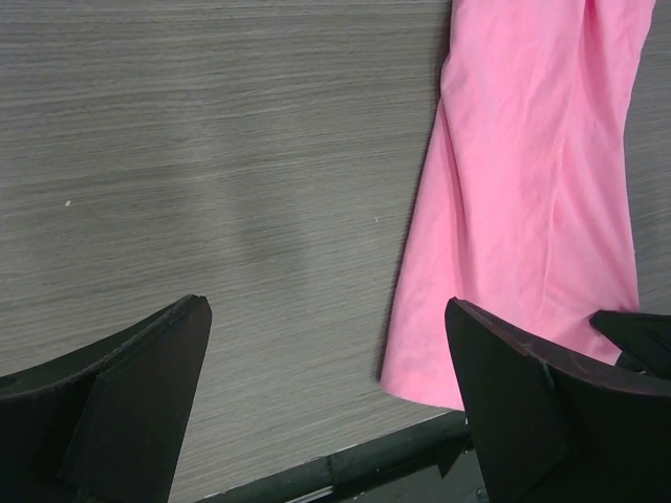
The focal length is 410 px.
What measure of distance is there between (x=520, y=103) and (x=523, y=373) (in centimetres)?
30.7

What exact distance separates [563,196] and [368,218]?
17.5 cm

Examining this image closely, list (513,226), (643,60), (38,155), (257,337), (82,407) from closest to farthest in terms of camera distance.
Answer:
(82,407)
(38,155)
(257,337)
(513,226)
(643,60)

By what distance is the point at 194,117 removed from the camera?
0.264 meters

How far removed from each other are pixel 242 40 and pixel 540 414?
275 mm

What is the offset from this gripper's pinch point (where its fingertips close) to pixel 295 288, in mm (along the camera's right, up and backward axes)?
(-26, -7, -147)

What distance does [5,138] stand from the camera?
233mm

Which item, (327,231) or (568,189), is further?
(568,189)

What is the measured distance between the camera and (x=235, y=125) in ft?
0.895

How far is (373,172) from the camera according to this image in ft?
1.010

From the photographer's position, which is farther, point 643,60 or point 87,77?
point 643,60

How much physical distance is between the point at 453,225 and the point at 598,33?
216mm

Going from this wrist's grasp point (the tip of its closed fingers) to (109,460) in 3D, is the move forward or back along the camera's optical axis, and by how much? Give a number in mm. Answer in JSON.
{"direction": "back", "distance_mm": 68}

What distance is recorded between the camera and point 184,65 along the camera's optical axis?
0.850 ft

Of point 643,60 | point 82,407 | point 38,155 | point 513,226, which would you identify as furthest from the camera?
point 643,60

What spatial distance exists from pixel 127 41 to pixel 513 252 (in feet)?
1.022

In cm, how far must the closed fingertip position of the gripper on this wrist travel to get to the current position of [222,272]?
14.9

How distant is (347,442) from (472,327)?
0.790 feet

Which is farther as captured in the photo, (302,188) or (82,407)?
(302,188)

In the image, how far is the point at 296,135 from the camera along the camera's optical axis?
28.6 cm

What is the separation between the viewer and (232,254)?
0.280 meters

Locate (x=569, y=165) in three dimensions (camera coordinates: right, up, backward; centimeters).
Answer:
(19.9, 7.6, -34.8)

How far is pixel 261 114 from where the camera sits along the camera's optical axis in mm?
278

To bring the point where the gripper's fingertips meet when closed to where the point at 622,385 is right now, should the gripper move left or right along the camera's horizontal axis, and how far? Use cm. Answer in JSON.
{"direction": "right", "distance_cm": 5.0}

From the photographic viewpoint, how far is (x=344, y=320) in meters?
0.311

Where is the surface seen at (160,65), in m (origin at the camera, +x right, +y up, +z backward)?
(-0.110, 0.118, -0.255)

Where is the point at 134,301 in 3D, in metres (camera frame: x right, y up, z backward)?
(-0.129, -0.030, -0.262)
